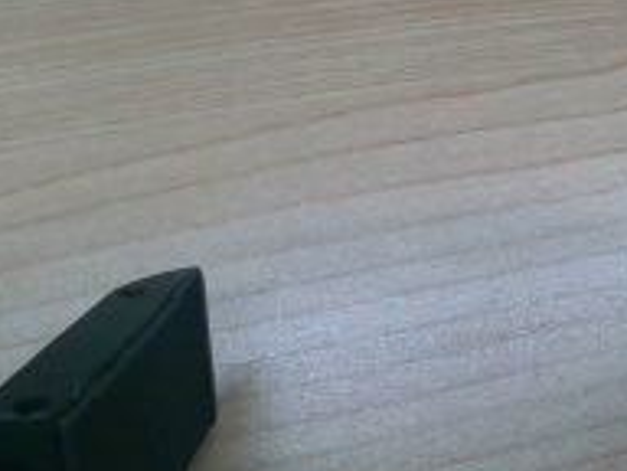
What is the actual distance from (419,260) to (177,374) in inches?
1.85

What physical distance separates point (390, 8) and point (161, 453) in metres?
0.101

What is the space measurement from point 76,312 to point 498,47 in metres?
0.089

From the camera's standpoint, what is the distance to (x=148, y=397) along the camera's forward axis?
75 millimetres

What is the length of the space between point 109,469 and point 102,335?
0.014m

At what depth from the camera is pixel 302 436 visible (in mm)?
101

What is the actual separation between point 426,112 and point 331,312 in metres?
0.043

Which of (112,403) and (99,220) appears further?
(99,220)

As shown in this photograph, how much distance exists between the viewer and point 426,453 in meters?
0.097

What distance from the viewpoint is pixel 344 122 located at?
0.425 feet

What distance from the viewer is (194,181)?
0.126 meters

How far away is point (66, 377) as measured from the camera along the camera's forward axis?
0.067 metres

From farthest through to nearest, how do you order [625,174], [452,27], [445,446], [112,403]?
[452,27] → [625,174] → [445,446] → [112,403]

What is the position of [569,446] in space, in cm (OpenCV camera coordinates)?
(3.6, 3.0, 9.5)

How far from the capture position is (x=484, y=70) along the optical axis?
5.23 inches

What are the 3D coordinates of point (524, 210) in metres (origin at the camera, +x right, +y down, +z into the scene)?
(0.036, -0.004, 0.116)

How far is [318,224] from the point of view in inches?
4.68

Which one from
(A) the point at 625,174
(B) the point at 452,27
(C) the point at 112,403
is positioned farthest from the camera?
(B) the point at 452,27

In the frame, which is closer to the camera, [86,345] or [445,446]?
[86,345]

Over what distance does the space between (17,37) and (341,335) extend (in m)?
0.090

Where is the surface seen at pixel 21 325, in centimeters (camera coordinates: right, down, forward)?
(-4.4, 1.4, 11.5)

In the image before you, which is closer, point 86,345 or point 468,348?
point 86,345

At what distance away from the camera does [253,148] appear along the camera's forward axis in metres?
0.128
